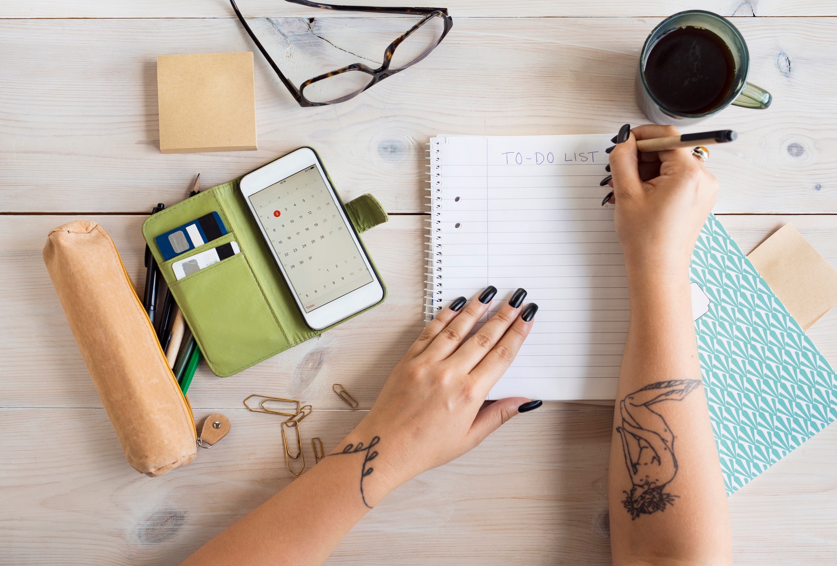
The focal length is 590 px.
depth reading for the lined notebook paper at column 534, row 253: 19 inches
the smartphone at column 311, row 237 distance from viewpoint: 19 inches
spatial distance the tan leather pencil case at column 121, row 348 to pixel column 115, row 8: 11 inches
